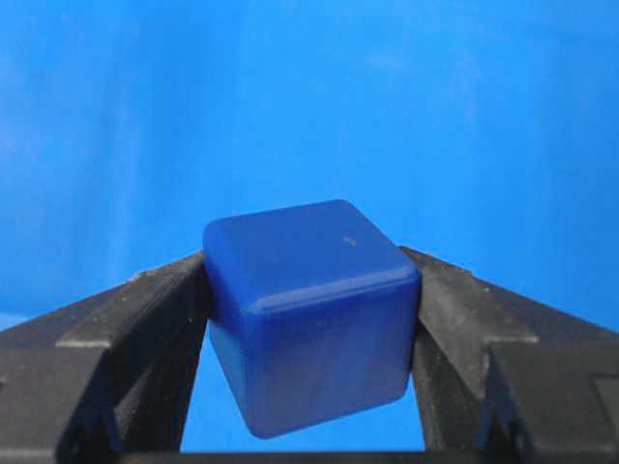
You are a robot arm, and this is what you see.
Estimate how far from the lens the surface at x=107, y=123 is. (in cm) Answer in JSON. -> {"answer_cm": 41.3}
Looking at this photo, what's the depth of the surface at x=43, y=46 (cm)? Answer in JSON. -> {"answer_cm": 42.3}
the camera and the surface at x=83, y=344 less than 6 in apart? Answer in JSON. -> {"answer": true}
